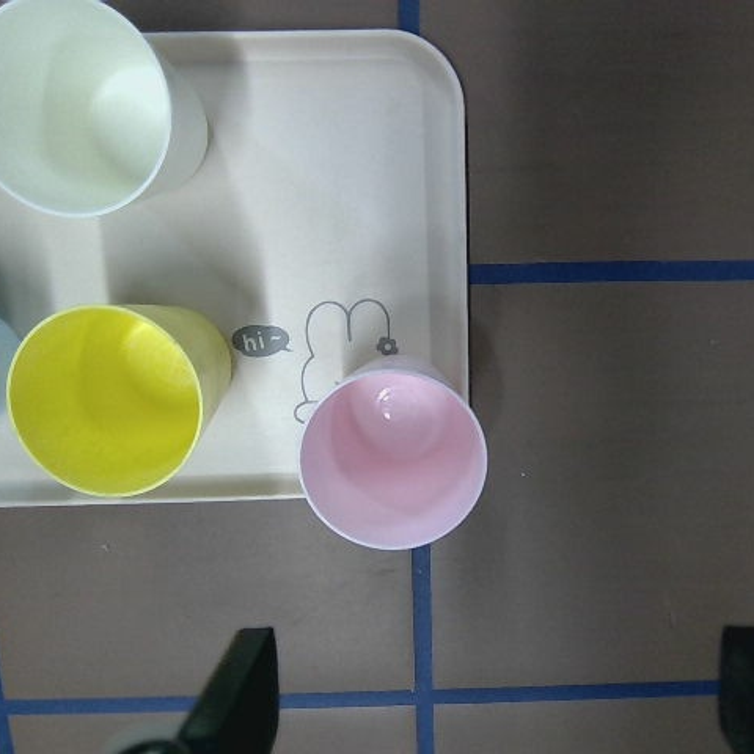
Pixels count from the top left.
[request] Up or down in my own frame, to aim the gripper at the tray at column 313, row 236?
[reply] Up.
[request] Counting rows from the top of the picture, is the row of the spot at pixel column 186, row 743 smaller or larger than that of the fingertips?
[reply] Larger.
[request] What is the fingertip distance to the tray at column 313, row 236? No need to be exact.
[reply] 25 centimeters.
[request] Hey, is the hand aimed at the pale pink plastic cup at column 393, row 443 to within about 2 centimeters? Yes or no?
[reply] No.
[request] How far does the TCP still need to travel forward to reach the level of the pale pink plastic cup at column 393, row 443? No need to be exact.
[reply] 22 centimeters.
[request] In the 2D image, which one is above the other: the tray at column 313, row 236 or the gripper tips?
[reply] The tray at column 313, row 236.
